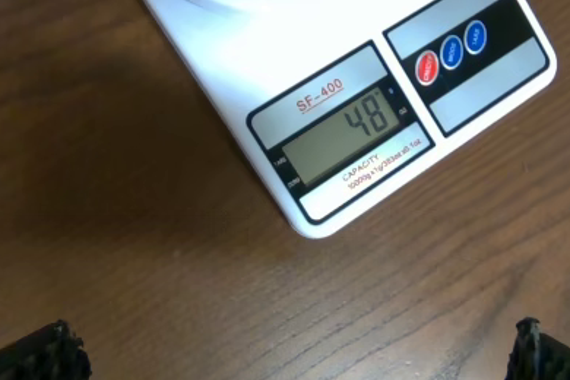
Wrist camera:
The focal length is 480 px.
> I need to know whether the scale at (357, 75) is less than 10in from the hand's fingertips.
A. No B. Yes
B
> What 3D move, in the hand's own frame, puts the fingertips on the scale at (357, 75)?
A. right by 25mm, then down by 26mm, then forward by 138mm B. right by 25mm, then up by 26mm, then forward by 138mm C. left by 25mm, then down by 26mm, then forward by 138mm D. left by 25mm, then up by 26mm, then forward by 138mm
B
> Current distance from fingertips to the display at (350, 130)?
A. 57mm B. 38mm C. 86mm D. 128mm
D
